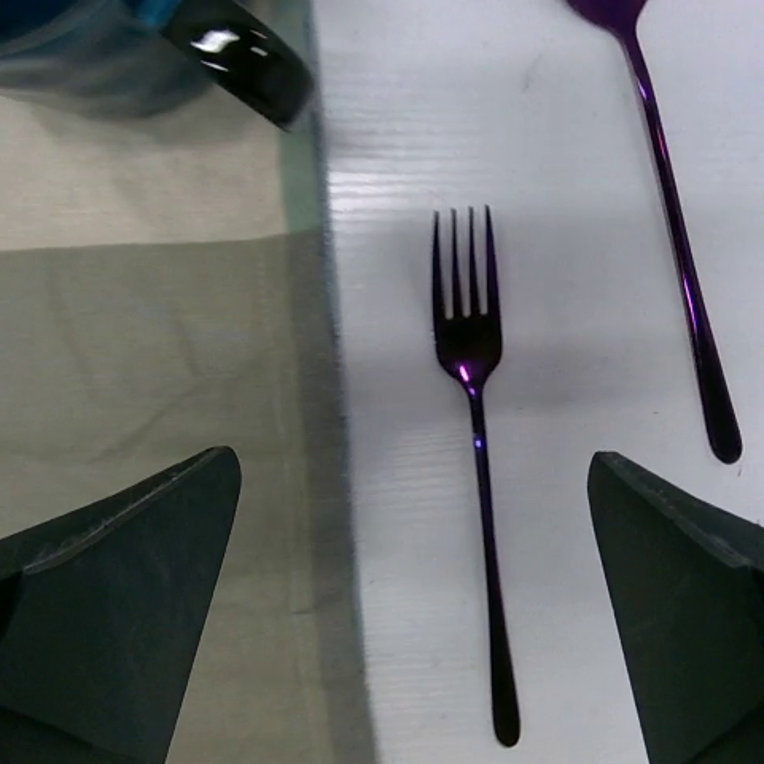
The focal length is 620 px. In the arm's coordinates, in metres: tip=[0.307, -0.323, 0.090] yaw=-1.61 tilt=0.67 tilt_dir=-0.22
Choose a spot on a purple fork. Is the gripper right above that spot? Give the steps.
Purple fork: pixel (468, 327)
Spot straight below the gripper: (392, 397)
Gap right in the image ≈ 0.026 m
Gap up in the image ≈ 0.024 m
Image right, in the arm's axes = (cos(yaw), sin(yaw)) = (cos(-1.61), sin(-1.61)) = (-0.039, -0.999)
Image up, in the arm's axes = (-sin(yaw), cos(yaw)) = (0.999, -0.039)
Move = gap right × image right + gap up × image up = 0.026 × (-0.039, -0.999) + 0.024 × (0.999, -0.039) = (0.023, -0.027) m
Goal = tip + move = (0.307, -0.323) + (0.023, -0.027) = (0.330, -0.350) m
Length of the move = √(0.023² + (-0.027)²) = 0.035 m
Lined up (within 0.02 m)? 0.035 ≥ 0.02, so no
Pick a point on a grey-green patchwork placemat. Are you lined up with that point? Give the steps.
Grey-green patchwork placemat: pixel (124, 319)
Spot straight below the gripper: (392, 397)
Gap right in the image ≈ -0.085 m
Gap up in the image ≈ 0.028 m
Image right, in the arm's axes = (cos(yaw), sin(yaw)) = (cos(-1.61), sin(-1.61)) = (-0.039, -0.999)
Image up, in the arm's axes = (-sin(yaw), cos(yaw)) = (0.999, -0.039)
Move = gap right × image right + gap up × image up = -0.085 × (-0.039, -0.999) + 0.028 × (0.999, -0.039) = (0.031, 0.084) m
Goal = tip + move = (0.307, -0.323) + (0.031, 0.084) = (0.338, -0.239) m
Length of the move = √(0.031² + 0.084²) = 0.090 m
Lined up (within 0.02 m)? 0.090 ≥ 0.02, so no
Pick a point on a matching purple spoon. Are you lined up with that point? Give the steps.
Matching purple spoon: pixel (675, 207)
Spot straight below the gripper: (392, 397)
Gap right in the image ≈ 0.096 m
Gap up in the image ≈ 0.064 m
Image right, in the arm's axes = (cos(yaw), sin(yaw)) = (cos(-1.61), sin(-1.61)) = (-0.039, -0.999)
Image up, in the arm's axes = (-sin(yaw), cos(yaw)) = (0.999, -0.039)
Move = gap right × image right + gap up × image up = 0.096 × (-0.039, -0.999) + 0.064 × (0.999, -0.039) = (0.060, -0.098) m
Goal = tip + move = (0.307, -0.323) + (0.060, -0.098) = (0.367, -0.421) m
Length of the move = √(0.060² + (-0.098)²) = 0.115 m
Lined up (within 0.02 m)? 0.115 ≥ 0.02, so no
